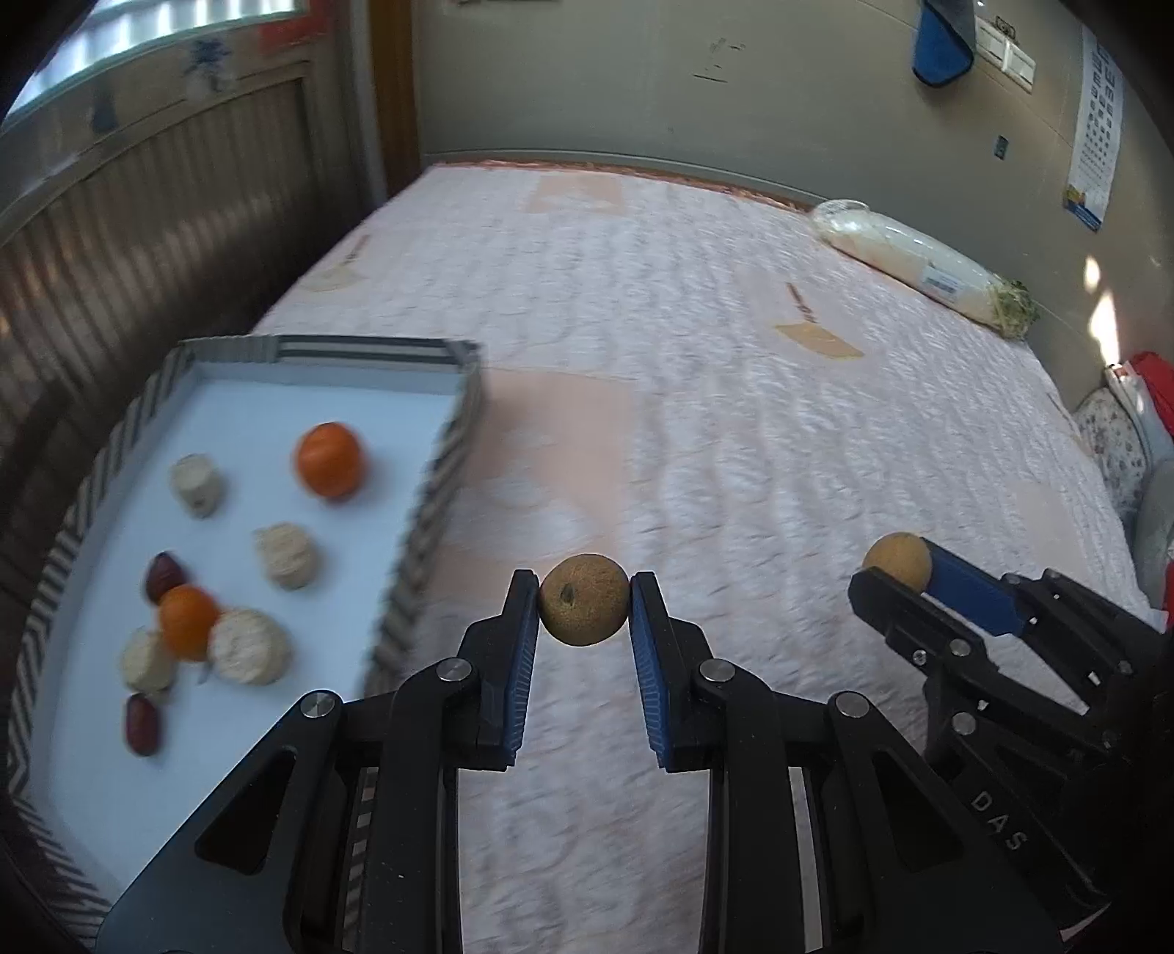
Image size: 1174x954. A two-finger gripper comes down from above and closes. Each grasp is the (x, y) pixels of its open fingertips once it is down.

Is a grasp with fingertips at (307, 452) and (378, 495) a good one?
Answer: Yes

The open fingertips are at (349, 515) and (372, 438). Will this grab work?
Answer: Yes

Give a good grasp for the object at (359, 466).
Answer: [[290, 508], [387, 444]]

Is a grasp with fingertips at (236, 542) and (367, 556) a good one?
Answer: Yes

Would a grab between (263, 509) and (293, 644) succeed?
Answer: No

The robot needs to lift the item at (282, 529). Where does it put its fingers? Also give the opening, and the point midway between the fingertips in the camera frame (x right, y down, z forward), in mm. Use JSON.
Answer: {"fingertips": [[256, 558], [335, 539]], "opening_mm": 42, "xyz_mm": [-125, 30, 167]}

